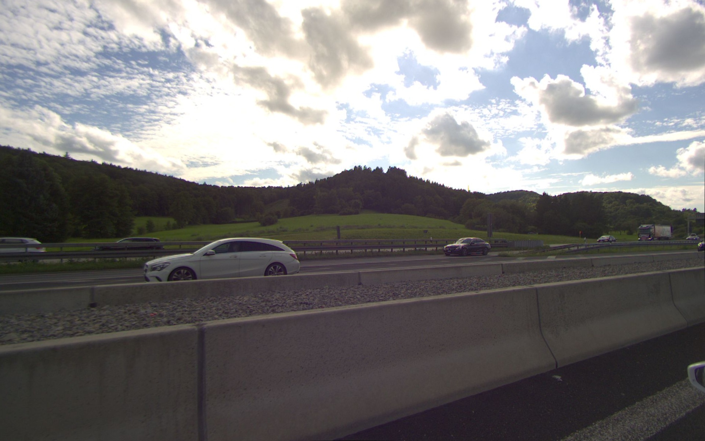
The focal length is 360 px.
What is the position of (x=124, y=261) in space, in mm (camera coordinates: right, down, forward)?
(-11807, 1895, 18487)

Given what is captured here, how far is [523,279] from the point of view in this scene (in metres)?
6.09

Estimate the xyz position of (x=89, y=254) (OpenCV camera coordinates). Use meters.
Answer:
(-13.46, 1.50, 18.33)

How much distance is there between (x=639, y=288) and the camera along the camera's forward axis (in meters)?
5.32

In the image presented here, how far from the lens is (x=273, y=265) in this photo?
1148 centimetres

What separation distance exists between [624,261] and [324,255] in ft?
28.7

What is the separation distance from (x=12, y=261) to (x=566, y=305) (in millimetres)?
23572

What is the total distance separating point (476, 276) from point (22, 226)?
79249mm

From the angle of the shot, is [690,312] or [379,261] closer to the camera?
[690,312]

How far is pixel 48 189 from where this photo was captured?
222 feet

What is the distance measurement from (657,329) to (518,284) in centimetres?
198

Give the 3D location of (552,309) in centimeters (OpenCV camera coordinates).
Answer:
(228, 96, 419)

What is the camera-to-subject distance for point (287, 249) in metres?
11.8

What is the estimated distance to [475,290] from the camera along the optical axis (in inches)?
193

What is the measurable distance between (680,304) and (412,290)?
4667mm

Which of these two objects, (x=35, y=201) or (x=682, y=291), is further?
(x=35, y=201)

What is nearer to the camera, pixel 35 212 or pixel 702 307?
pixel 702 307

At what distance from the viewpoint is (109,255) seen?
1899 cm

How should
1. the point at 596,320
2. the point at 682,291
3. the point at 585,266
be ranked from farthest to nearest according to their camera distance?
the point at 585,266 > the point at 682,291 > the point at 596,320

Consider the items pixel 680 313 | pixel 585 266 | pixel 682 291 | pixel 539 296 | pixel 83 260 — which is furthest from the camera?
pixel 83 260

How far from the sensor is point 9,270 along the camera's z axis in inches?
626

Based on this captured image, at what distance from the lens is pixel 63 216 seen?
68427 millimetres

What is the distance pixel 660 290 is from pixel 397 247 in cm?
2626
